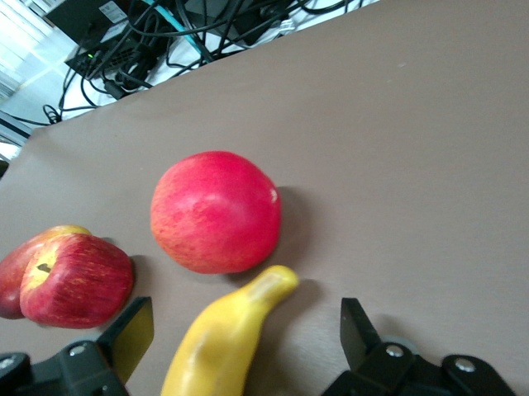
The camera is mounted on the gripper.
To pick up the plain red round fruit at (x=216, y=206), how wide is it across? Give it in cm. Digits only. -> 7.3
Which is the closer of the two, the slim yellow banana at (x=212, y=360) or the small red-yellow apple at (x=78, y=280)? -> slim yellow banana
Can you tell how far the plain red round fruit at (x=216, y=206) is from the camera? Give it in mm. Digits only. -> 163
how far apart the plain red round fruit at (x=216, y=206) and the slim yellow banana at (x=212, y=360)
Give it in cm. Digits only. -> 7.5
